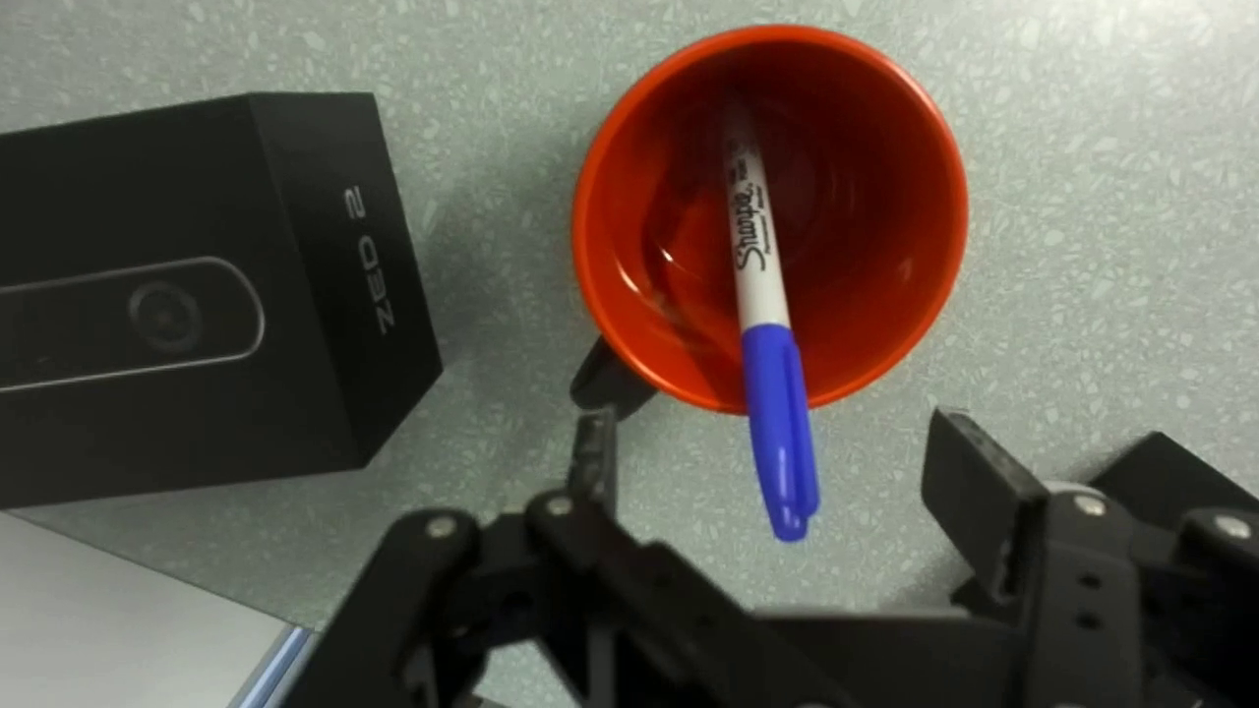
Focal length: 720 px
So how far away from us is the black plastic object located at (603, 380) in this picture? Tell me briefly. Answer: 196 mm, roughly.
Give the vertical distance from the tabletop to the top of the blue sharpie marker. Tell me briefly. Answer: Its top is 117 mm up.
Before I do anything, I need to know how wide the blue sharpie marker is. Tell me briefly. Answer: About 12 mm across.
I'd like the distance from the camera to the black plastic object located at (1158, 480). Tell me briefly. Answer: The black plastic object located at (1158, 480) sits about 250 mm away.
